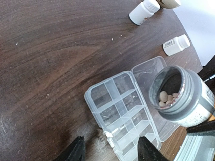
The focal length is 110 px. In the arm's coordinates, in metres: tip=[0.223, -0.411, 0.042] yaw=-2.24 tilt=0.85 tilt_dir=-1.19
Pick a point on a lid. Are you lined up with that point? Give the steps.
Lid: pixel (147, 71)
Where the gripper would land if it went straight down: (97, 136)
Error right in the picture ≈ 0.087 m
Error up in the picture ≈ 0.097 m
Picture right, in the arm's axes = (cos(yaw), sin(yaw)) = (cos(-2.24), sin(-2.24)) = (-0.620, -0.784)
Picture up, in the arm's axes = (-sin(yaw), cos(yaw)) = (0.784, -0.620)
Move = error right × picture right + error up × picture up = 0.087 × (-0.620, -0.784) + 0.097 × (0.784, -0.620) = (0.022, -0.128) m
New position = tip + move = (0.223, -0.411) + (0.022, -0.128) = (0.245, -0.539) m
Distance to move = √(0.022² + (-0.128)²) = 0.130 m
Lined up (within 0.02 m)? 0.130 ≥ 0.02, so no
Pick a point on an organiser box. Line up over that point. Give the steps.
Organiser box: pixel (111, 100)
Where the gripper would land if it went straight down: (97, 136)
Error right in the picture ≈ 0.015 m
Error up in the picture ≈ 0.044 m
Picture right, in the arm's axes = (cos(yaw), sin(yaw)) = (cos(-2.24), sin(-2.24)) = (-0.620, -0.784)
Picture up, in the arm's axes = (-sin(yaw), cos(yaw)) = (0.784, -0.620)
Move = error right × picture right + error up × picture up = 0.015 × (-0.620, -0.784) + 0.044 × (0.784, -0.620) = (0.025, -0.039) m
New position = tip + move = (0.223, -0.411) + (0.025, -0.039) = (0.248, -0.450) m
Distance to move = √(0.025² + (-0.039)²) = 0.046 m
Already lined up (within 0.02 m)? 0.046 ≥ 0.02, so no
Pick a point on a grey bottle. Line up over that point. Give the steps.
Grey bottle: pixel (183, 97)
Where the gripper would land if it went straight down: (97, 136)
Error right in the picture ≈ 0.029 m
Error up in the picture ≈ 0.036 m
Picture right, in the arm's axes = (cos(yaw), sin(yaw)) = (cos(-2.24), sin(-2.24)) = (-0.620, -0.784)
Picture up, in the arm's axes = (-sin(yaw), cos(yaw)) = (0.784, -0.620)
Move = error right × picture right + error up × picture up = 0.029 × (-0.620, -0.784) + 0.036 × (0.784, -0.620) = (0.010, -0.045) m
New position = tip + move = (0.223, -0.411) + (0.010, -0.045) = (0.233, -0.456) m
Distance to move = √(0.010² + (-0.045)²) = 0.046 m
Already lined up (within 0.02 m)? 0.046 ≥ 0.02, so no
